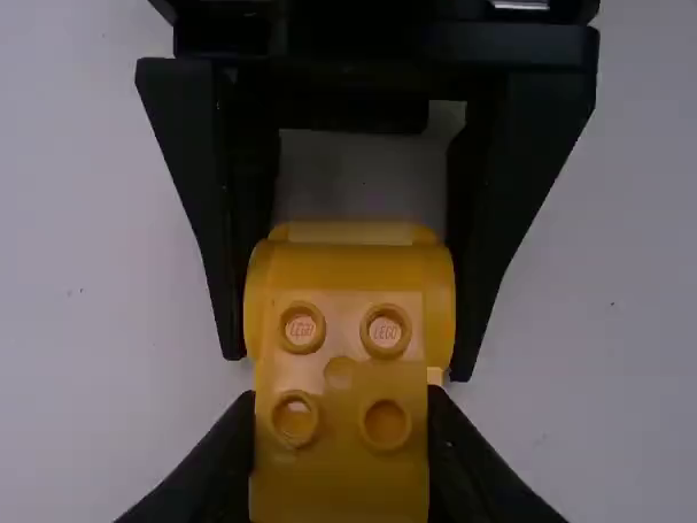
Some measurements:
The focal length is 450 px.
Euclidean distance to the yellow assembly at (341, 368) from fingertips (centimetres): 1.4
